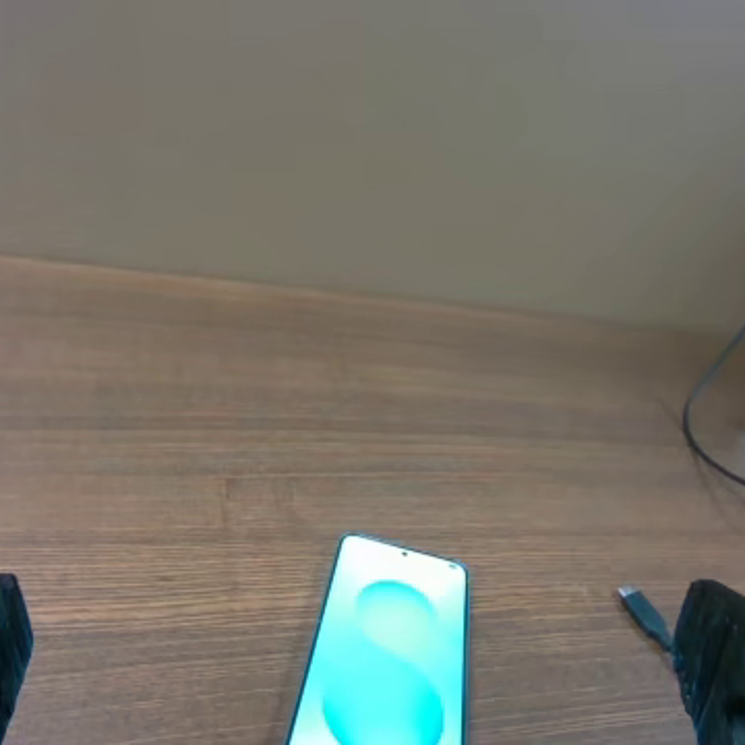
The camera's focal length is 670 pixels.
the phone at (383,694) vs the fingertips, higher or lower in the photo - lower
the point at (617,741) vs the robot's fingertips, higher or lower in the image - lower
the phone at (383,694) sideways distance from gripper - 0.4 inches to the right
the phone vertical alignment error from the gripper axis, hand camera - 6.6 inches down
